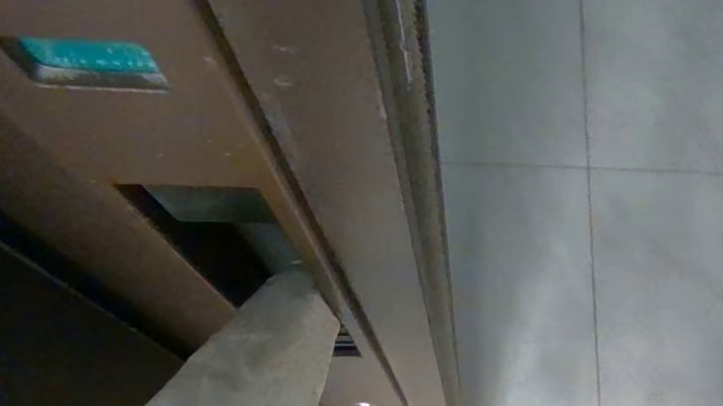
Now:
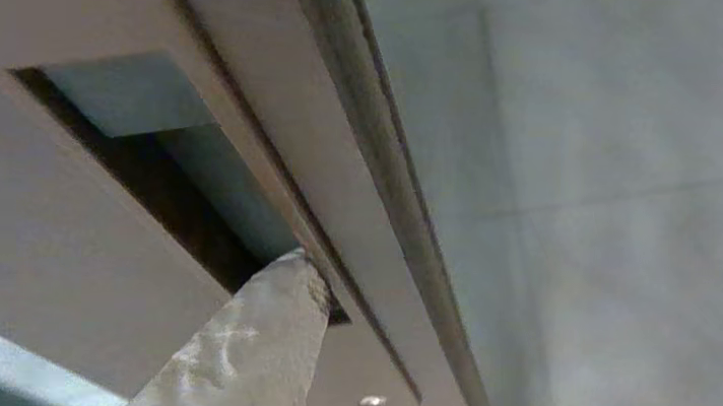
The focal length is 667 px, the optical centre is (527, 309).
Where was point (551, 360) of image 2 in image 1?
[603, 322]
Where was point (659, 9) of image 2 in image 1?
out of view
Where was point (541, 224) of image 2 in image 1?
[611, 187]
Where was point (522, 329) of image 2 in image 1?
[579, 287]
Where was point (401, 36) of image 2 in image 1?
out of view
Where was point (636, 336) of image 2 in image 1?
[687, 313]
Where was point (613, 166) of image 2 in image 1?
[690, 142]
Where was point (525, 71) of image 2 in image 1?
[616, 28]
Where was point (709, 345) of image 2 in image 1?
out of view
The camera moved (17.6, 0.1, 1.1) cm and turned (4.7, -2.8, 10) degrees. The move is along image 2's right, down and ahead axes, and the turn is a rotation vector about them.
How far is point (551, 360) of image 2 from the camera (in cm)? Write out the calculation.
Match in image 1: (603, 322)
Lens distortion: small
Corrected for the turn = (603, 322) rotated by (-4.7, 2.8, -10) degrees = (642, 361)
Shift in x = 642 - 551 = 91 px
Pixels from centre = 642 - 527 = 115 px
Depth = (focal length * move right - pixels from centre * move ahead) / shift = (667 * 17.6 - 115 * 1.1) / 91 = (11739.2 - 126.5) / 91 = 11612.7 / 91 = 127.6 cm
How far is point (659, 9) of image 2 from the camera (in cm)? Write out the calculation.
Match in image 1: out of view, so can't triangulate
Depth ~ 155.6 cm
